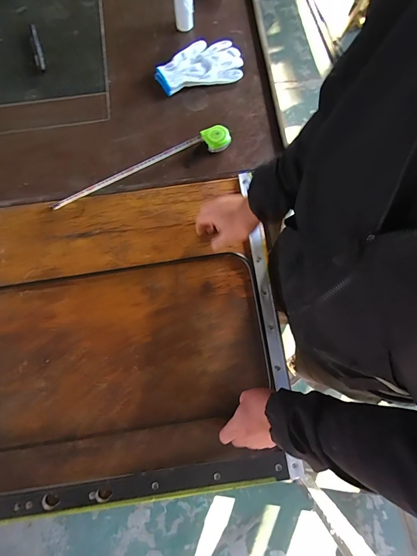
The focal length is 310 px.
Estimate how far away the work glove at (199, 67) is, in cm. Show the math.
Edges: (154, 75), (242, 56)
Real size: about 22.5 cm
Size in the image = sqrt((242 - 154)^2 + (75 - 56)^2) = 90 px
Depth = focal length * real size / size in the image = 310 * 22.5 / 90 = 77.5 cm
